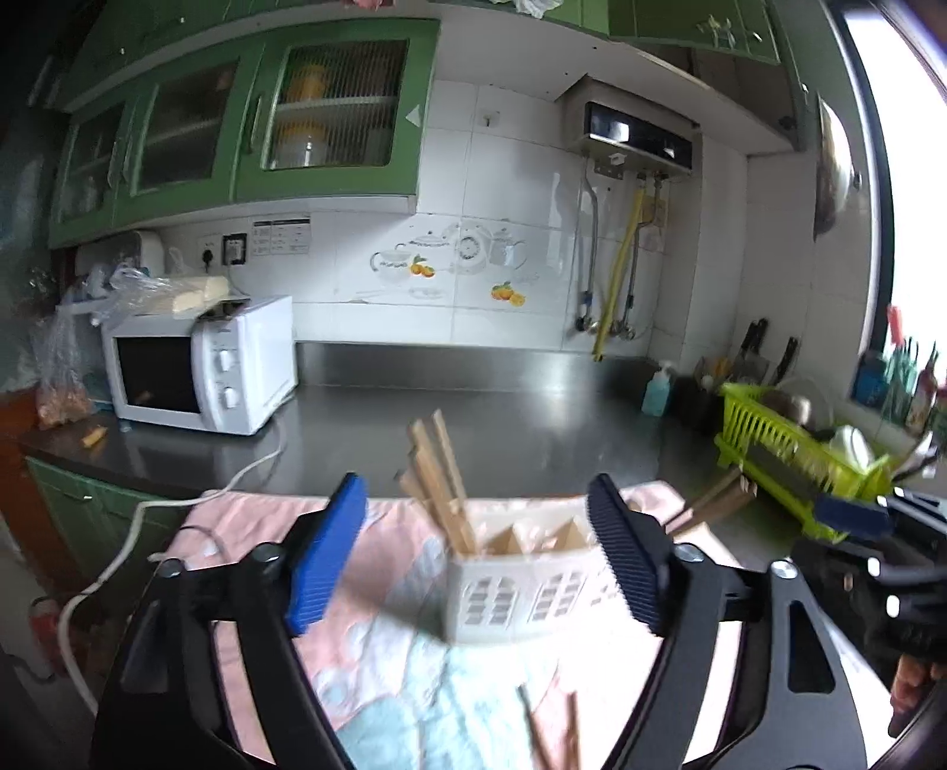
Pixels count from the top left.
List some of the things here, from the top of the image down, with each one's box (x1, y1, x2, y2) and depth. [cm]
water heater: [561, 76, 695, 177]; 70.3 cm
yellow gas pipe: [592, 174, 648, 361]; 97.0 cm
white microwave: [102, 296, 297, 435]; 56.9 cm
soap dispenser bottle: [641, 361, 672, 417]; 97.3 cm
white plastic basket: [444, 498, 621, 644]; 27.1 cm

